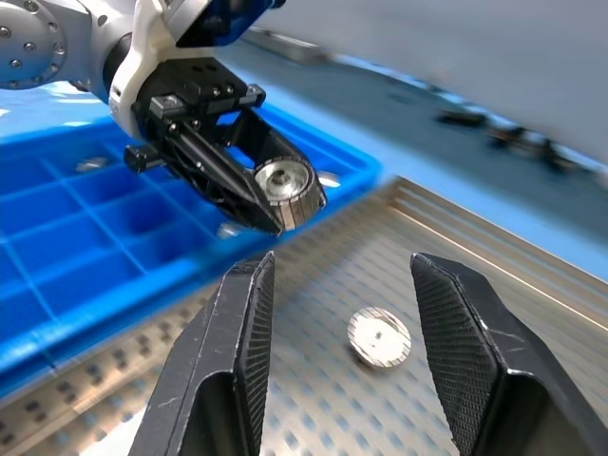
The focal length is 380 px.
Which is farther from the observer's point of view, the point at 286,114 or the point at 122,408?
the point at 286,114

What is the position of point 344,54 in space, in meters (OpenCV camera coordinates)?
(0.104, -0.400, 0.845)

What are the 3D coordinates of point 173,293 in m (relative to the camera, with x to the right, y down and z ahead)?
(-0.074, 0.037, 0.219)

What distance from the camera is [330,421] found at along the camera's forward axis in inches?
8.88

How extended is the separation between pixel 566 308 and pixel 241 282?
352 mm

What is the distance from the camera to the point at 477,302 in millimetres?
70

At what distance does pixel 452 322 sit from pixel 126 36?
231 mm

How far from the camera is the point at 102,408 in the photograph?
8.21 inches

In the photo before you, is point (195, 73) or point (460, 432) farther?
point (195, 73)

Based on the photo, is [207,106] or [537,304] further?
[537,304]

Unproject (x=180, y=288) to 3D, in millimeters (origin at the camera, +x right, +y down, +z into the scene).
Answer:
(-70, 35, 221)

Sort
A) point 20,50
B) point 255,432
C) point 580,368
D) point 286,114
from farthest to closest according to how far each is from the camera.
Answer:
1. point 286,114
2. point 580,368
3. point 20,50
4. point 255,432

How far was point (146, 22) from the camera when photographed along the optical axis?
0.605ft

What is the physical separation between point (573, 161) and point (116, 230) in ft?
2.128

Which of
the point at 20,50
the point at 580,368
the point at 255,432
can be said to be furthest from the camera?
the point at 580,368

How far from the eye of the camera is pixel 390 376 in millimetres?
254

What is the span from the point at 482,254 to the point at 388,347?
17.5 centimetres

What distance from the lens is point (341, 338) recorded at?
27.3cm

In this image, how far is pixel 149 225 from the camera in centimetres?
29.8

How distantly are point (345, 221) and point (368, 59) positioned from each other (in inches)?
23.14

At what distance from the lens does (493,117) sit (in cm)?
67.5

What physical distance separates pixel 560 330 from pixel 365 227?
0.186m

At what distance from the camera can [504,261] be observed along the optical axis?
35.0 cm
